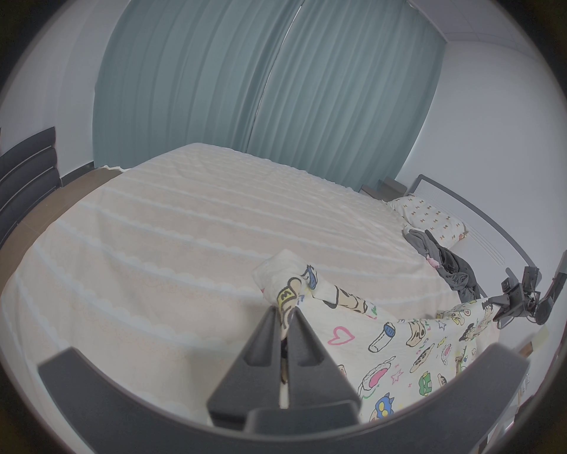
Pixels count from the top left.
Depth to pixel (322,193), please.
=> About 0.738 meters
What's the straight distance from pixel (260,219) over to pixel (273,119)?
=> About 1.087 meters
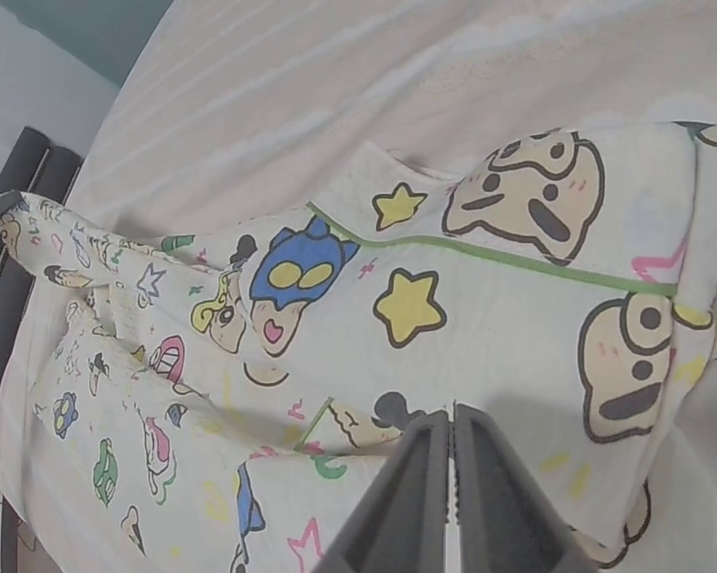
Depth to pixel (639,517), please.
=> About 0.096 meters
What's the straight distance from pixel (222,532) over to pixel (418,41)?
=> About 0.274 meters
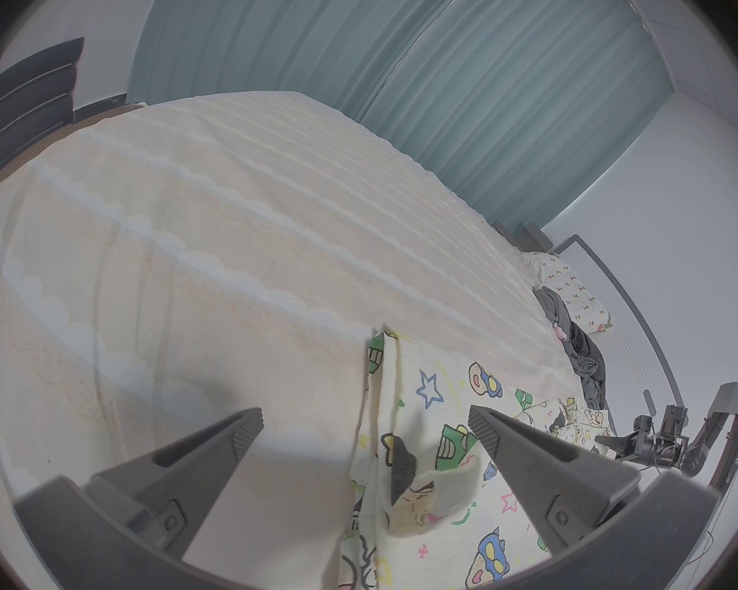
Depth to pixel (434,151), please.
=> About 1.219 meters
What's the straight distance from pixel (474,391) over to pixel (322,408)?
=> About 0.118 meters
